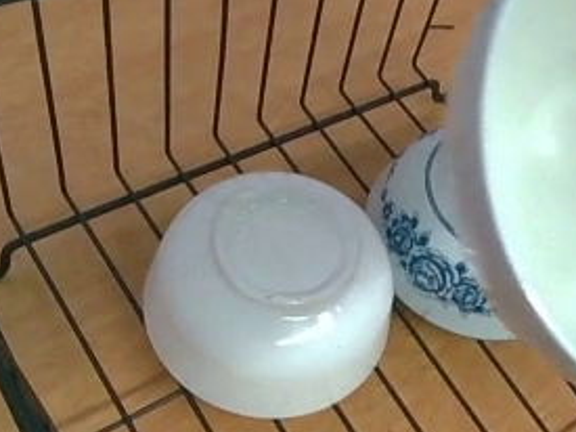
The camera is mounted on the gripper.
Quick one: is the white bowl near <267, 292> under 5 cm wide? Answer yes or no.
No
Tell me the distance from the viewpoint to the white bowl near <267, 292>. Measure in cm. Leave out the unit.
32.0
